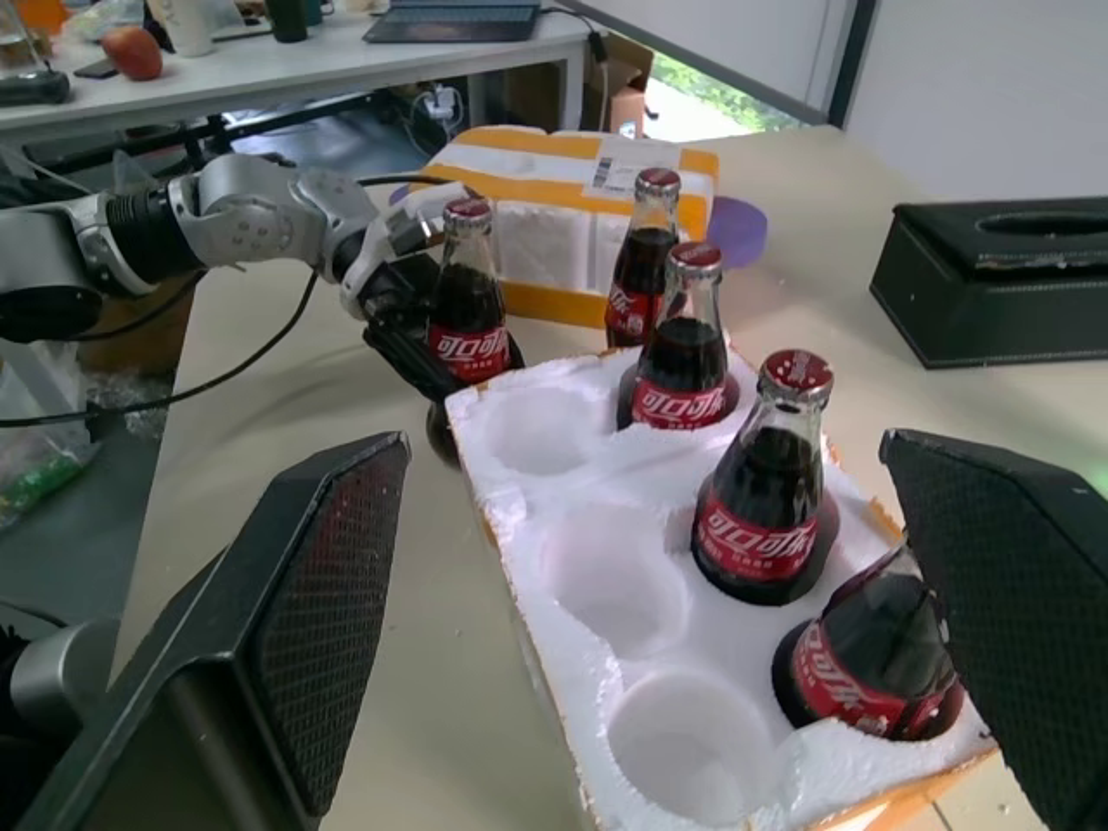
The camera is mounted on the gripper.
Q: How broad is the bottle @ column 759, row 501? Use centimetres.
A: 4.5
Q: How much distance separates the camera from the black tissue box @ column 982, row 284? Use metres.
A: 0.496
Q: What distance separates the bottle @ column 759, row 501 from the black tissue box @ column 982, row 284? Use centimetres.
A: 34.1
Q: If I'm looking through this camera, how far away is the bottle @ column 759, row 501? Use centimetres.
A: 28.2
